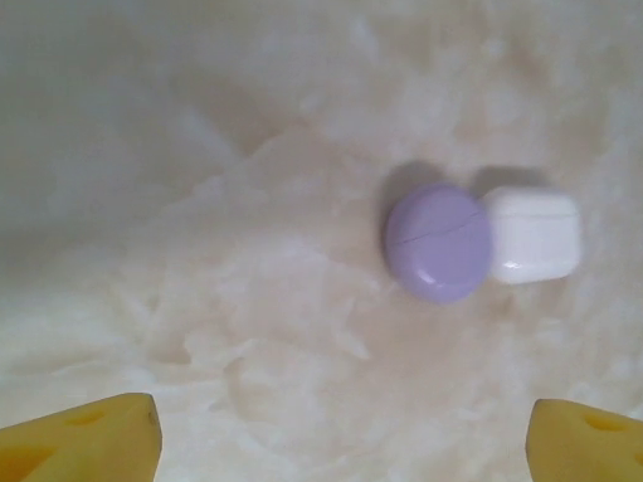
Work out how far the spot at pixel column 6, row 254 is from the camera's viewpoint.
~5.8 inches
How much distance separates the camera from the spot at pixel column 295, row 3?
~7.8 inches
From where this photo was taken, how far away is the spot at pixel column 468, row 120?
~9.2 inches
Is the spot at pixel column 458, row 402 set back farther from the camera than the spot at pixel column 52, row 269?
yep
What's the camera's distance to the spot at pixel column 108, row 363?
~6.1 inches
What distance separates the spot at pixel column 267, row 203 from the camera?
~7.3 inches
